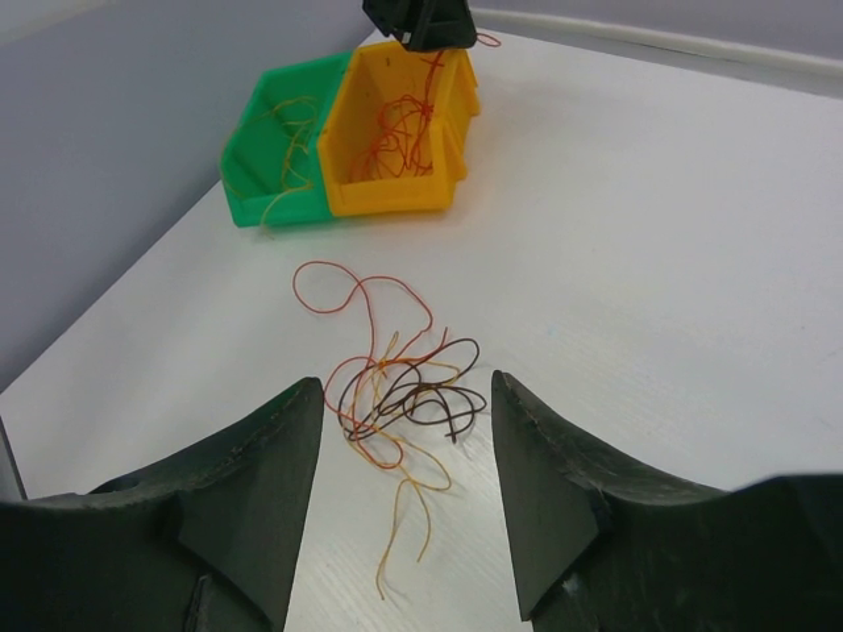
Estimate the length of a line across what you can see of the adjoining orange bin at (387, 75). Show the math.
True size ≈ 13.9 cm
Edge pixels: (323, 129), (466, 129)
Size in pixels = 466 - 323 = 143 px
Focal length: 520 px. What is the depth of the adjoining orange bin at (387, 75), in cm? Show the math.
Distance = focal length × true size / size in pixels = 520 × 13.9 / 143 = 50.5 cm
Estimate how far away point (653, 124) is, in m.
0.447
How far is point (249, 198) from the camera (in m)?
0.530
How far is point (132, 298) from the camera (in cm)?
59.0
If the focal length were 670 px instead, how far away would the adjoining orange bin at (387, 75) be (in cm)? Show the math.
Distance = focal length × true size / size in pixels = 670 × 13.9 / 143 = 65.1 cm
